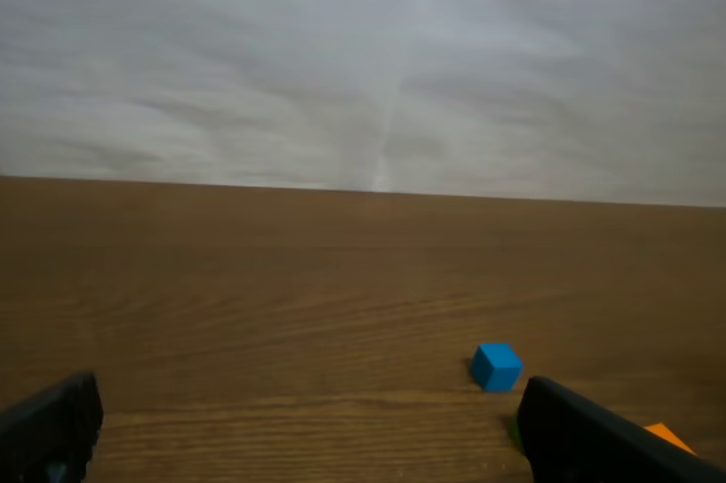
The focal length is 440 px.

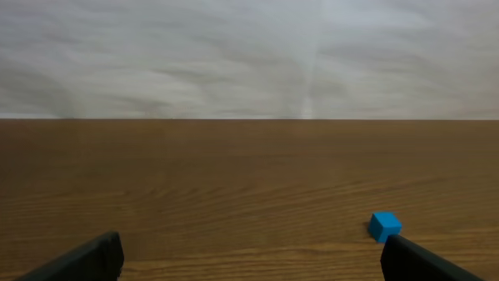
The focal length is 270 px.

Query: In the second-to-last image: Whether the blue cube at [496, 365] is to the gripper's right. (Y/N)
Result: Y
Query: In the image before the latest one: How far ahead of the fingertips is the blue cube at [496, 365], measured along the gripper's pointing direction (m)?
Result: 0.197 meters
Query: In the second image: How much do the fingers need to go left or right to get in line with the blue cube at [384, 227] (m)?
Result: right: 0.154 meters
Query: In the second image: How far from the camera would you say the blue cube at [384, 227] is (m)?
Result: 0.329 meters
